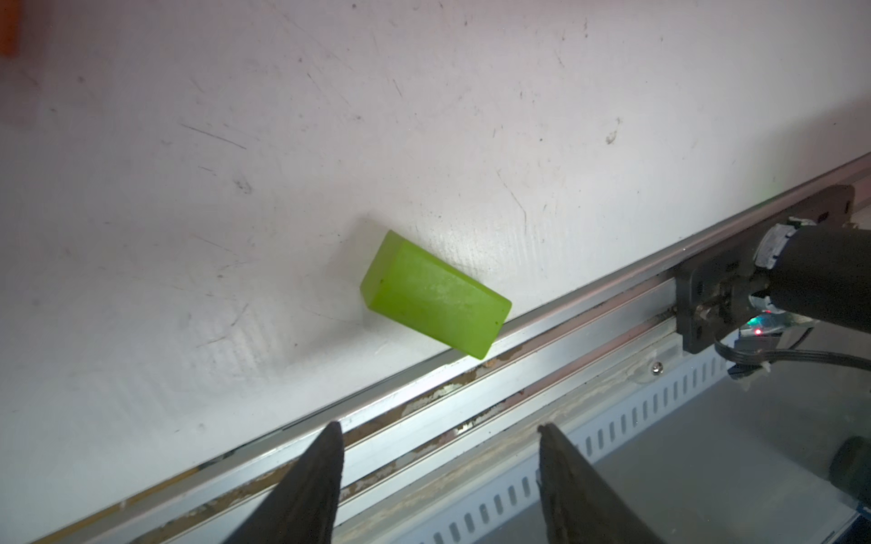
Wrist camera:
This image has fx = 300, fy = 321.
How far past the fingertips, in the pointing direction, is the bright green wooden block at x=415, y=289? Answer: 4.7 centimeters from the fingertips.
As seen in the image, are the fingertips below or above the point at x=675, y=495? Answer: The fingertips appear above the point at x=675, y=495 in the image.
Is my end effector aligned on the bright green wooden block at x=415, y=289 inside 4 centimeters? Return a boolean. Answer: True
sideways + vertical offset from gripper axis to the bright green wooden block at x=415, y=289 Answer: Shift 0.9 centimeters to the left and 2.3 centimeters up.
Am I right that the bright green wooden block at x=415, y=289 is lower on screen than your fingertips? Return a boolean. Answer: False.
